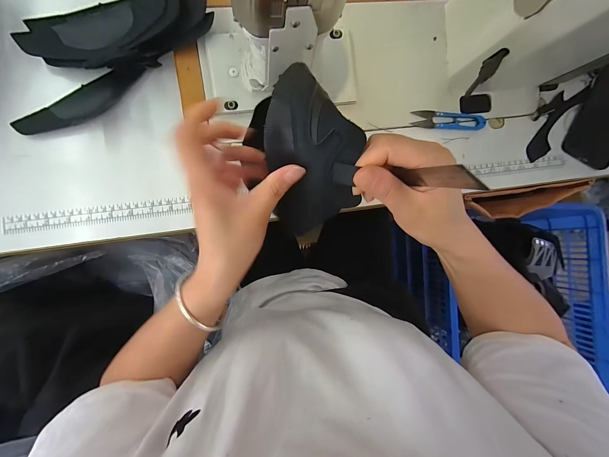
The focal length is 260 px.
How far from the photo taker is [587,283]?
25.30 inches

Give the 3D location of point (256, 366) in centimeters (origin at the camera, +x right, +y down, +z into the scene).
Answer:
(-4.3, 12.2, 22.8)

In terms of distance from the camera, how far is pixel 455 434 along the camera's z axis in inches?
7.32

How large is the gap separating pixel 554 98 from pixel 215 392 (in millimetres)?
644

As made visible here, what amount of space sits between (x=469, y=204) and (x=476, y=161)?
0.068m

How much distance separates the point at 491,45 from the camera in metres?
0.326

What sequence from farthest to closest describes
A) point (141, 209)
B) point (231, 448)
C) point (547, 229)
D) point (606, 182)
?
point (606, 182), point (547, 229), point (141, 209), point (231, 448)

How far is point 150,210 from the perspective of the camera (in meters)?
0.345

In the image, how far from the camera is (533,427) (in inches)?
7.20

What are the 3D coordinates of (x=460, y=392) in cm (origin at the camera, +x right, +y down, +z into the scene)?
(13.1, 13.8, 21.7)

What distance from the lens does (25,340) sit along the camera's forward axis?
31.4 cm

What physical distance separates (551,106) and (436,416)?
0.512m

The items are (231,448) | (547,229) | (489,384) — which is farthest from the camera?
(547,229)

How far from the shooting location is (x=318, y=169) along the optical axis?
7.99 inches

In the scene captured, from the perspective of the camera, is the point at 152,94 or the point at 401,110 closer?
the point at 152,94

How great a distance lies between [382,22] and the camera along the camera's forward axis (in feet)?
1.219

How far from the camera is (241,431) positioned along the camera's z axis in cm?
18.8

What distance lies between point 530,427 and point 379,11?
0.487 metres

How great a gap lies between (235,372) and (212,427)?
43 mm

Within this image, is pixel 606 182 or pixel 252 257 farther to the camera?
pixel 606 182

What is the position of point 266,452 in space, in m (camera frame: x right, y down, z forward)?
(-0.027, 0.159, 0.183)

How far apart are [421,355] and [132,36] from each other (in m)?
0.484

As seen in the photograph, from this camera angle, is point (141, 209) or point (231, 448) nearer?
point (231, 448)
